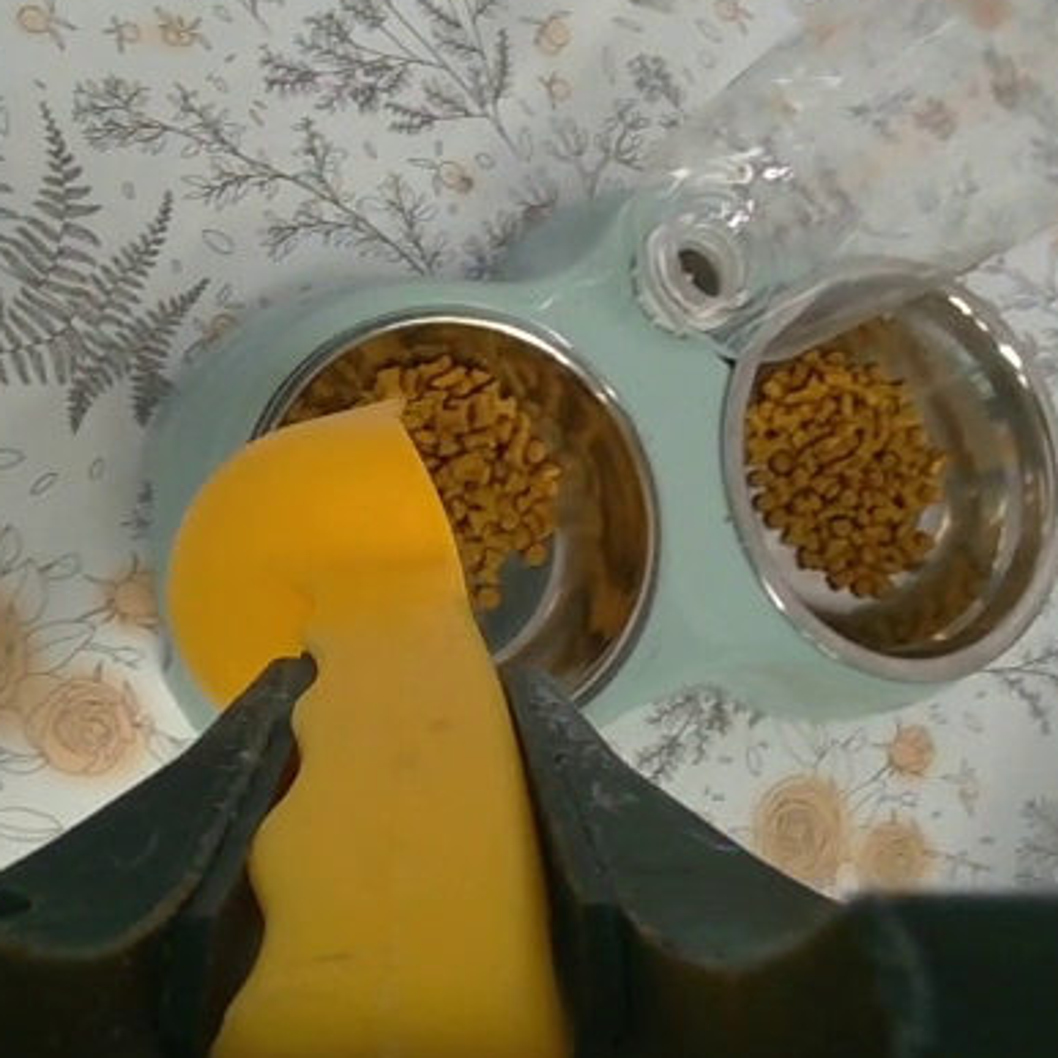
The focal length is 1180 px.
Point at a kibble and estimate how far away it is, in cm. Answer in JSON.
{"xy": [482, 444], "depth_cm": 34.2}
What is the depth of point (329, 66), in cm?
37.6
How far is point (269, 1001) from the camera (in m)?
0.072
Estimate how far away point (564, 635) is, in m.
0.341
